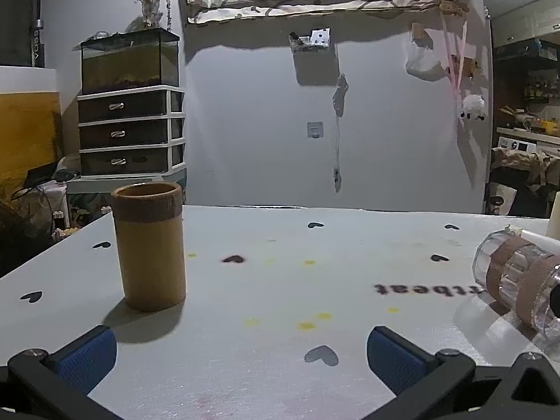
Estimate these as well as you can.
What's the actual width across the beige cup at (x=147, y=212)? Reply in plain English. Measured across, the beige cup at (x=147, y=212) comes to 6.6 centimeters.
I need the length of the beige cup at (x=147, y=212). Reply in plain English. Measured end to end, the beige cup at (x=147, y=212) is approximately 13.4 centimeters.
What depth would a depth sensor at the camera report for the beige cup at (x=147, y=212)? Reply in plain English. As far as I can tell, the beige cup at (x=147, y=212) is 34.9 centimeters from the camera.
